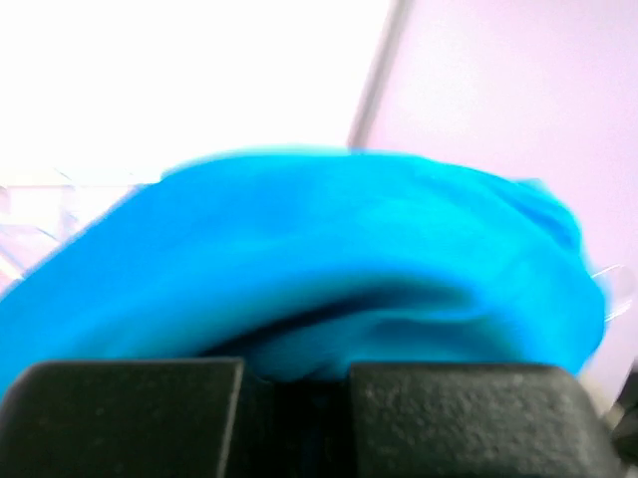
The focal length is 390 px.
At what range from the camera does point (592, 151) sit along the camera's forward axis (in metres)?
0.683

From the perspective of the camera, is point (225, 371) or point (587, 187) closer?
point (225, 371)

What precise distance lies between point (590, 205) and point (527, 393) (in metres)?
0.817

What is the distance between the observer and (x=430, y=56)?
0.842 meters

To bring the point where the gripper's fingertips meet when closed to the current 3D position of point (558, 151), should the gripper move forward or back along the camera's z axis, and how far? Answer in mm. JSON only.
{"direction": "forward", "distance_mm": 566}

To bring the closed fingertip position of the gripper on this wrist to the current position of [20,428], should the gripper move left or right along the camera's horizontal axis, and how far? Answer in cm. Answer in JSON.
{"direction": "left", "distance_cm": 2.2}

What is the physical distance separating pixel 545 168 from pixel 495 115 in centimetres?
14.5

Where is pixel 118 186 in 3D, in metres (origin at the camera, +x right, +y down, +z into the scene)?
(-0.259, -0.072, 0.494)

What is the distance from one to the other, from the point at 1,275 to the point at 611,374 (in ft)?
3.093

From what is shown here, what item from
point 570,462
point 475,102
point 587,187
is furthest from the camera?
point 475,102

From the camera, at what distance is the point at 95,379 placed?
0.033 meters

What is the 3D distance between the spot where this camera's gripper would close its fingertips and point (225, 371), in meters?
0.116

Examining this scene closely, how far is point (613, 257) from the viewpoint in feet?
2.239

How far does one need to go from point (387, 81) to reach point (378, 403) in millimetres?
982

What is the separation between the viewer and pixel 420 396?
3.2 cm

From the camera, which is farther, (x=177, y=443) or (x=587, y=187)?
(x=587, y=187)

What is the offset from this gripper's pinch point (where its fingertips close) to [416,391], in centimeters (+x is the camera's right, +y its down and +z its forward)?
(1.0, -0.7, -11.7)

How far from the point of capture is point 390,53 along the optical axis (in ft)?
2.924

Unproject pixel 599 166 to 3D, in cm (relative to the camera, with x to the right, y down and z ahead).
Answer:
(49.3, -13.4, 67.9)

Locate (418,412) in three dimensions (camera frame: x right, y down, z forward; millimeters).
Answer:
(8, 14, 31)

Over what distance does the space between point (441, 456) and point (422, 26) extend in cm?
97.5

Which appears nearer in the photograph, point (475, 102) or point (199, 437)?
point (199, 437)

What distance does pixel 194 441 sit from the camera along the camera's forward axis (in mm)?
30

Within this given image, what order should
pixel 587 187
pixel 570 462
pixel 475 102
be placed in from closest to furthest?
1. pixel 570 462
2. pixel 587 187
3. pixel 475 102

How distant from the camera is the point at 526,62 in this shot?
0.728 meters

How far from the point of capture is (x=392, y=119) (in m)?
0.922
